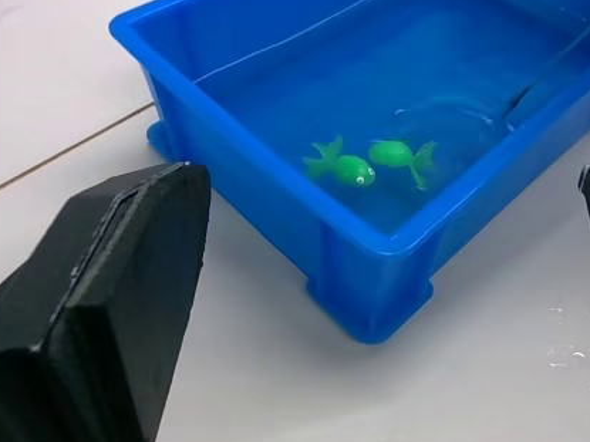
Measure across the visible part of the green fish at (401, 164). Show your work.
Actual size ≈ 2.8 cm
Opposite edges: (375, 163), (430, 166)
Size in the image = √((430 - 375)² + (166 - 163)²) = 55 px
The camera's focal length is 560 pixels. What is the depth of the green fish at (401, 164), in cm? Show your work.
Depth = focal length · actual size / size in the image = 560 · 2.8 / 55 = 28.5 cm
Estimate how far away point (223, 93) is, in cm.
30.6
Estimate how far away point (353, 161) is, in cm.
27.1
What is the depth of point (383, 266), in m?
0.190
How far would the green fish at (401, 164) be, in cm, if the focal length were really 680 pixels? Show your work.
Depth = focal length · actual size / size in the image = 680 · 2.8 / 55 = 34.6 cm
